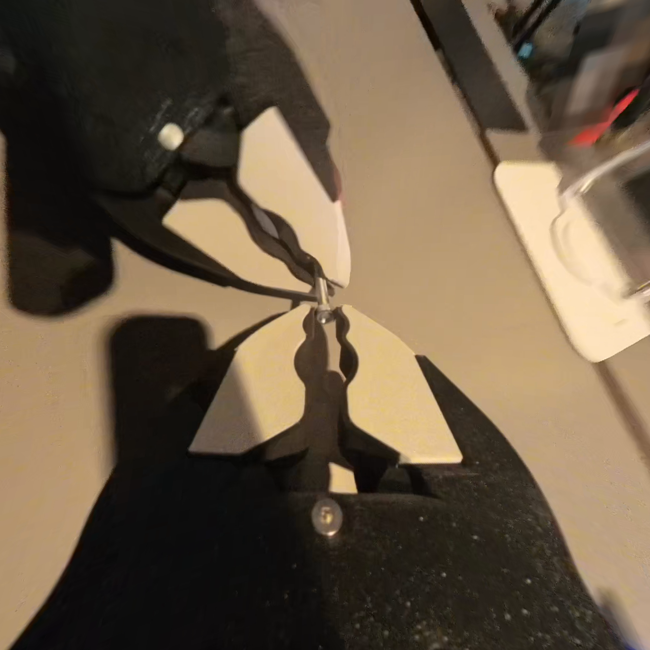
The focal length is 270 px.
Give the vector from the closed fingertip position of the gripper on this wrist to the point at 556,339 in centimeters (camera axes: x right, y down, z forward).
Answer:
(21.3, 2.4, 10.8)

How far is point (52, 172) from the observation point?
5.79 inches

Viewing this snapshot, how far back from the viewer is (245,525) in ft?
0.155

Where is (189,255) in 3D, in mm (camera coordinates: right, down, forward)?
(-64, -33, 129)

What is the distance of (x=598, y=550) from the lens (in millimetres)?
197

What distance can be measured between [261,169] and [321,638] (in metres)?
0.124

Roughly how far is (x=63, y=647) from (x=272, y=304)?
144 millimetres

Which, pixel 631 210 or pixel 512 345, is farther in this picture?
pixel 631 210

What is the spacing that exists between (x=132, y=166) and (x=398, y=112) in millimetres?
268

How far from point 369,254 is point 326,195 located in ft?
0.318

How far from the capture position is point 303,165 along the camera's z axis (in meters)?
0.105

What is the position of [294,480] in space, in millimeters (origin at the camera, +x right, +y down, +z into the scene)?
(-16, 83, 145)

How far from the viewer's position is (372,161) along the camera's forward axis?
0.235m

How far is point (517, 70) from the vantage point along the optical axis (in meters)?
0.392

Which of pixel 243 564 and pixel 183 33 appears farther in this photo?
pixel 183 33

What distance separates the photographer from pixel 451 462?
2.41 inches

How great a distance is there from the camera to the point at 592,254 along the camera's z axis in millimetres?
298

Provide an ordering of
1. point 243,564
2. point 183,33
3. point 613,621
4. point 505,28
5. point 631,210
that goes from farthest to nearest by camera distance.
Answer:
1. point 505,28
2. point 631,210
3. point 613,621
4. point 183,33
5. point 243,564

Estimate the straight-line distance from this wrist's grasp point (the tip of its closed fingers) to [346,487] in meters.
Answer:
0.103

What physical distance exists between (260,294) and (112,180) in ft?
0.280

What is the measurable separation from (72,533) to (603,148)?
5346mm

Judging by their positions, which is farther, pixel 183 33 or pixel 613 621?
pixel 613 621

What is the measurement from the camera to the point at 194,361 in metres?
0.146

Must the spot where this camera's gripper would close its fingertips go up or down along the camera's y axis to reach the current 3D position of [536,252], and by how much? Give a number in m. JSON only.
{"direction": "up", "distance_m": 0.062}

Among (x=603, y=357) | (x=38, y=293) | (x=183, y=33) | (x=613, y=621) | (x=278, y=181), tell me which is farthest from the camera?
(x=603, y=357)

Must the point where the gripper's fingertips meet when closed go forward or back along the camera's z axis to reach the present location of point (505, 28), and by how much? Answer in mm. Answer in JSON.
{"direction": "forward", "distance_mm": 3291}

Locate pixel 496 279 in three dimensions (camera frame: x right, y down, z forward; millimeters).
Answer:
(155, -41, 247)
